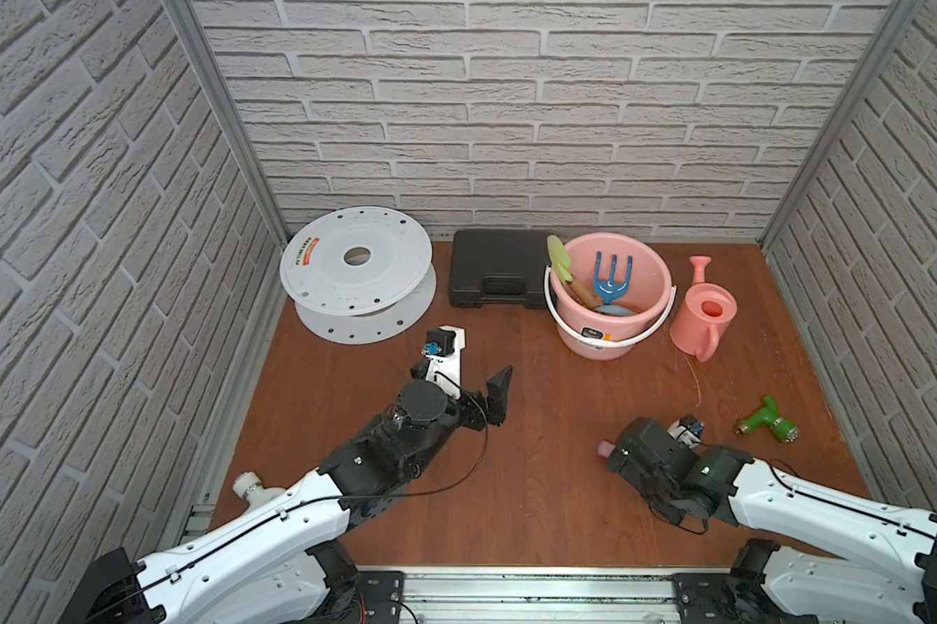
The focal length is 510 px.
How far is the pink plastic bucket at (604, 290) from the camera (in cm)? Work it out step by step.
Endpoints: (558, 335), (649, 244)
Real size ≈ 24.7 cm
Size in pixels = √((649 − 558)² + (335 − 244)²) = 129 px
Depth = focal length × real size ÷ size in pixels = 510 × 24.7 ÷ 129 = 97.7 cm
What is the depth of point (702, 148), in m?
1.079
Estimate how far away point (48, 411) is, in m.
0.618
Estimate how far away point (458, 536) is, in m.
0.819
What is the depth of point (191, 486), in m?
0.906
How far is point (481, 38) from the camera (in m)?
0.895
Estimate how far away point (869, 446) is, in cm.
93.0
